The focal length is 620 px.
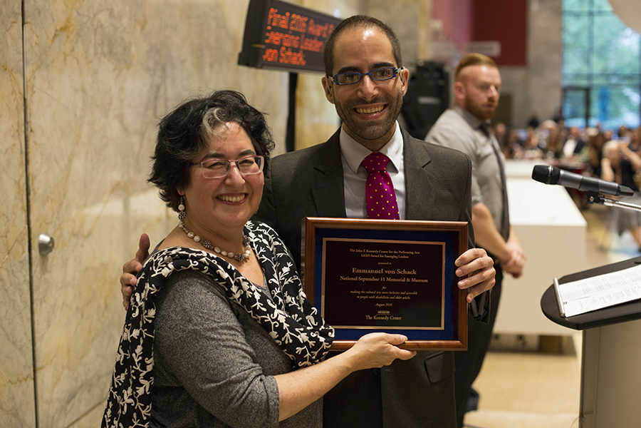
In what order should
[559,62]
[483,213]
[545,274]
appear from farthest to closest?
[559,62], [545,274], [483,213]

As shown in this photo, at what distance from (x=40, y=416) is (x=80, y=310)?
1.50 ft

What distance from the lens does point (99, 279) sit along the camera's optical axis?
9.27ft

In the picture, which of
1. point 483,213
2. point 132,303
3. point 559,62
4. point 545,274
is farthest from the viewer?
point 559,62

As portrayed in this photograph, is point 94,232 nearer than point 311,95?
Yes

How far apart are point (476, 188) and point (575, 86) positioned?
81.4 ft

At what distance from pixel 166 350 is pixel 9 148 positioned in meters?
1.23

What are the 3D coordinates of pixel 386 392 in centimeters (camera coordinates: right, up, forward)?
(20, -54, 187)

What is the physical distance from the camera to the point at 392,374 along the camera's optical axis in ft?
6.18

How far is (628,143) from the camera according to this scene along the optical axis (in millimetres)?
11320

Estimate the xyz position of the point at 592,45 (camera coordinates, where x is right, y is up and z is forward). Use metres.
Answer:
(11.24, 6.97, 25.62)

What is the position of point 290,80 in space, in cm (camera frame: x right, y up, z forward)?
(-19, 85, 392)

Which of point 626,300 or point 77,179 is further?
point 77,179

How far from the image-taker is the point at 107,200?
9.45 ft

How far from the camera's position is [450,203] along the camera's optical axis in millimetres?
1995

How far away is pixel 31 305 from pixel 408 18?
733cm

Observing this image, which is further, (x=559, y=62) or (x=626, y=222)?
(x=559, y=62)

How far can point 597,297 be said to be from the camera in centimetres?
214

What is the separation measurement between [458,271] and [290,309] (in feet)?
1.56

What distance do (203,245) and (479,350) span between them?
8.69ft

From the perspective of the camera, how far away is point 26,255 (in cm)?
230

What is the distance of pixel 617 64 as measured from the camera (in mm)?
26125

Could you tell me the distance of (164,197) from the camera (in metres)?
1.61
